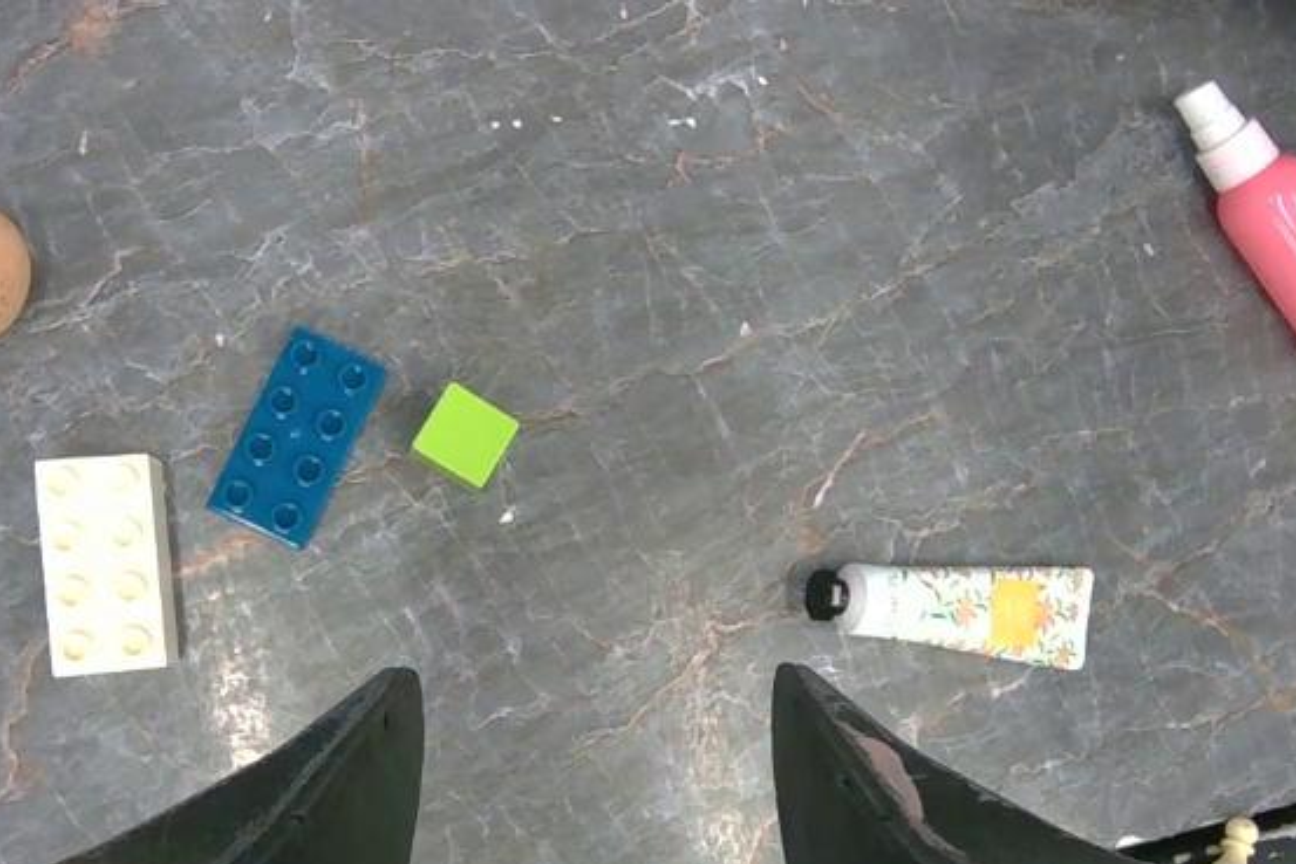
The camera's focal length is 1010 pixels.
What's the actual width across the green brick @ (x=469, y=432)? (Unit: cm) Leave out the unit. 2.5
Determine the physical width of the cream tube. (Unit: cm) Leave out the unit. 2.8
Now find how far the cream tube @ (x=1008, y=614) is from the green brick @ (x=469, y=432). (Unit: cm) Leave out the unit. 20.1
